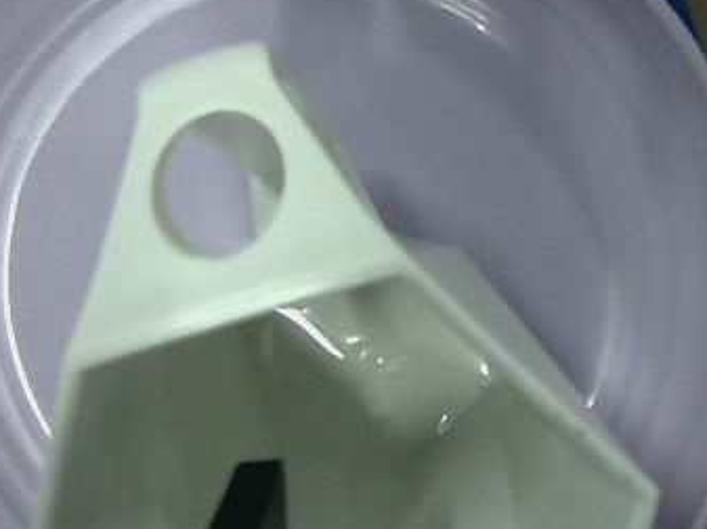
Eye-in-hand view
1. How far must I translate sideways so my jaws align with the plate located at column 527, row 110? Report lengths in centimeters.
right by 0.6 cm
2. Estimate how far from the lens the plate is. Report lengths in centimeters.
22.2 cm
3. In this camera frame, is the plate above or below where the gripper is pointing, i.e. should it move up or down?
up
